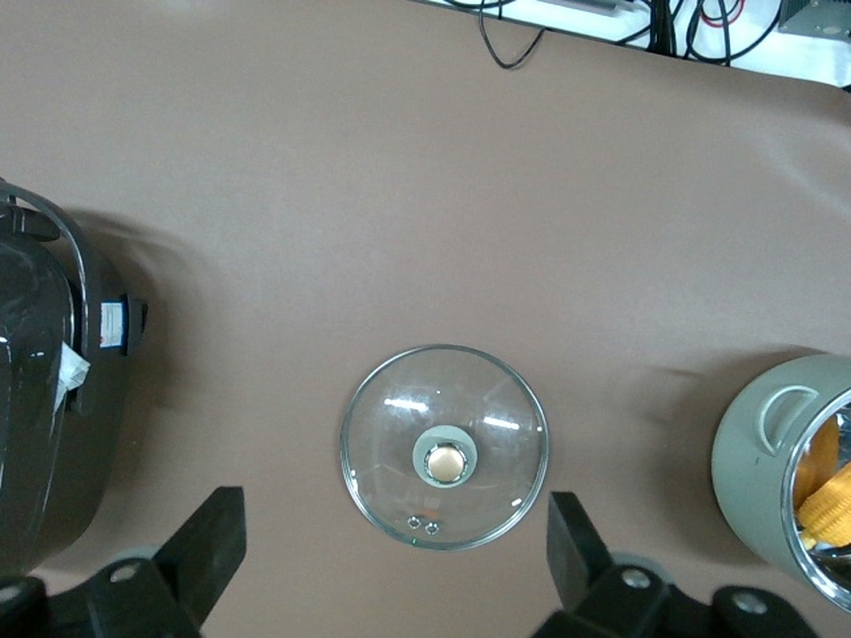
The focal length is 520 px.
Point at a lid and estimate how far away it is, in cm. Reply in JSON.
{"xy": [444, 444], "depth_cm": 54.3}
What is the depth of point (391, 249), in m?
0.594
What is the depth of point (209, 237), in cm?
59.3
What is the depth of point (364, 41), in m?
0.588
